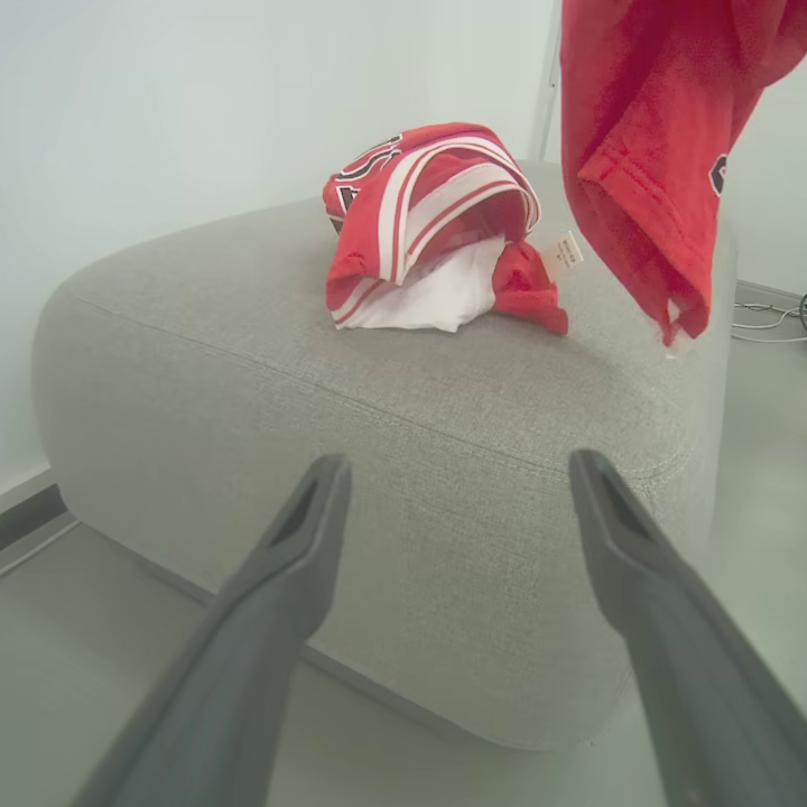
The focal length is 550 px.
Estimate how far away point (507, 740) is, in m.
0.374
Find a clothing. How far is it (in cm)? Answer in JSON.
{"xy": [671, 63], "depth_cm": 23.1}
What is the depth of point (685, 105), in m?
0.235
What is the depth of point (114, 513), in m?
0.453
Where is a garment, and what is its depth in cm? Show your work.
Position in the image: (432, 194)
Endpoints: (445, 124), (445, 328)
Apparent size = 328 - 124 = 204 px
Physical size ≈ 13.8 cm
Distance from the camera = focal length × physical size / apparent size = 550 × 13.8 / 204 = 37.2 cm
